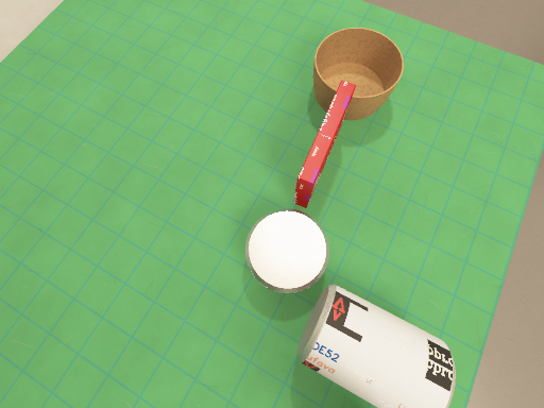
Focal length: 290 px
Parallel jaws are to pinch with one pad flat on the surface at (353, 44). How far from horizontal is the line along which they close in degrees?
4
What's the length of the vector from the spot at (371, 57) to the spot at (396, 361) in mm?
352
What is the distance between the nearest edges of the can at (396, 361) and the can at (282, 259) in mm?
10
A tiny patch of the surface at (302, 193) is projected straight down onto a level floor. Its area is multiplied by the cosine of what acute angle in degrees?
90
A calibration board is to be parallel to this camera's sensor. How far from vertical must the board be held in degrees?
72
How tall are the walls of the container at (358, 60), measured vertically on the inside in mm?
48
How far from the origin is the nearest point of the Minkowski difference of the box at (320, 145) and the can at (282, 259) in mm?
14
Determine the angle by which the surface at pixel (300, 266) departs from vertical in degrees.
90
